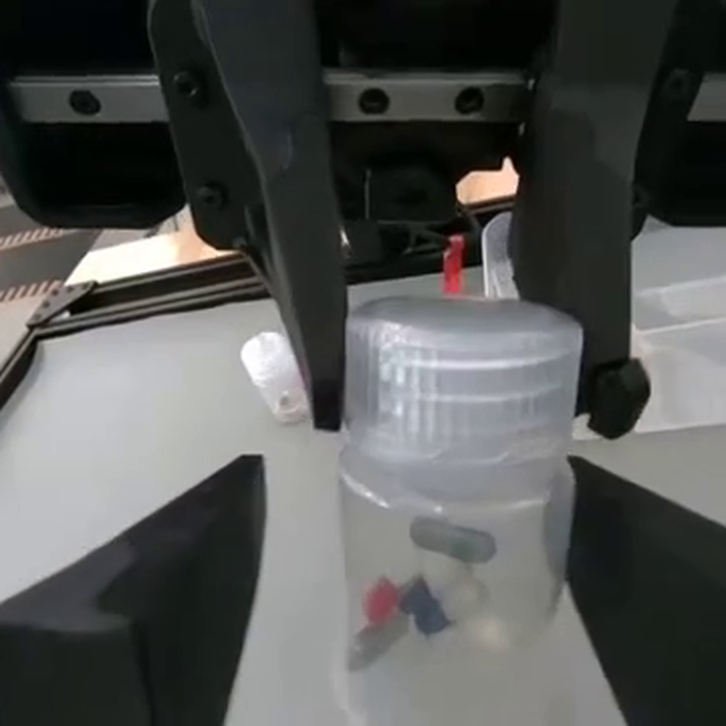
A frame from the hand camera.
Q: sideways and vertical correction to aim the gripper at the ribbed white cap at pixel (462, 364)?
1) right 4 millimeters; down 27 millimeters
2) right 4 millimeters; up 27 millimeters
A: 2) right 4 millimeters; up 27 millimeters
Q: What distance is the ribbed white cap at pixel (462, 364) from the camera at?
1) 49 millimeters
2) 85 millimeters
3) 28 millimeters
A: 2) 85 millimeters
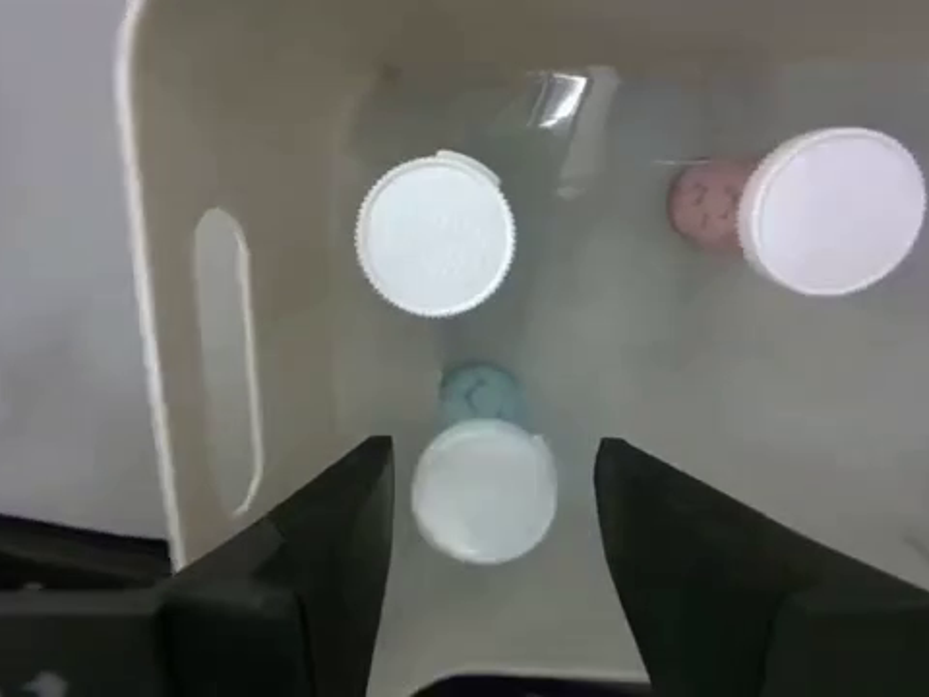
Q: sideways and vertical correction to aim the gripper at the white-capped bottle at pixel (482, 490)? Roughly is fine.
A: left 1 millimeter; down 13 millimeters
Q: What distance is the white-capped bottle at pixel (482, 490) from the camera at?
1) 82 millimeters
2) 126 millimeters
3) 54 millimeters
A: 2) 126 millimeters
